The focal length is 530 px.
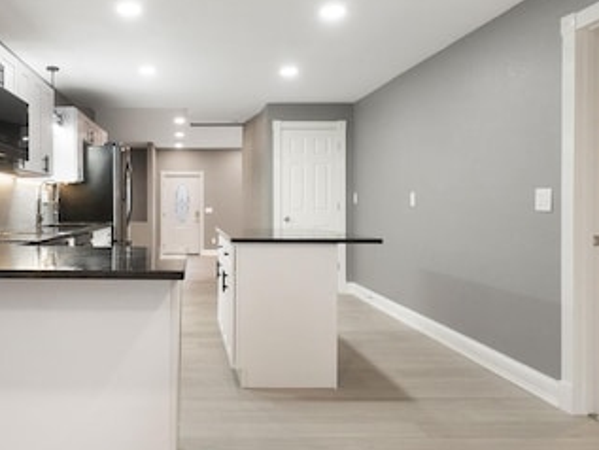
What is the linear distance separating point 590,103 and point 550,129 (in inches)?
9.4

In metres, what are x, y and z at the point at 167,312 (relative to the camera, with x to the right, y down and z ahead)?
(-0.45, 0.29, 1.73)

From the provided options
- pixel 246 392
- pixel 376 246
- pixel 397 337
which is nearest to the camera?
pixel 246 392

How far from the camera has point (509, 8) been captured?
373 centimetres

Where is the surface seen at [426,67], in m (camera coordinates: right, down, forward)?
(1.07, -1.41, 4.99)

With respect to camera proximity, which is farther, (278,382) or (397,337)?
(397,337)

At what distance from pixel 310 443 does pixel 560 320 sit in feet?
5.28

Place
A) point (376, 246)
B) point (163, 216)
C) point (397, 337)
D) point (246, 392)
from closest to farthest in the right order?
1. point (246, 392)
2. point (397, 337)
3. point (376, 246)
4. point (163, 216)

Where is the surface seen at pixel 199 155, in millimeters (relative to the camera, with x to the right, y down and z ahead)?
(-2181, -1479, 11116)

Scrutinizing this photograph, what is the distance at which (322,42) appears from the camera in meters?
4.21

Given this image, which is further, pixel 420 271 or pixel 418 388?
pixel 420 271

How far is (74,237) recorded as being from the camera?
3.81m

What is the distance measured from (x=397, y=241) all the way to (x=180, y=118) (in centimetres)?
322

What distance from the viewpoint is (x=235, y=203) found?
11359mm

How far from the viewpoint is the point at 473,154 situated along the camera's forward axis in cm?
421

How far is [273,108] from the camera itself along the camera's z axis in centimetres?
663

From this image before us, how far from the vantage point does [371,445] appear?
2581mm

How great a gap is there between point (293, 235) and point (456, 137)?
1726 mm

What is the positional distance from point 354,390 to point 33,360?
211 centimetres

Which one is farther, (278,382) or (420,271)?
(420,271)

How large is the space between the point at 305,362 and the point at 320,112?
163 inches

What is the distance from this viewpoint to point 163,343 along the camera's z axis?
68.6 inches

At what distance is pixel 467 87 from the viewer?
4290 millimetres
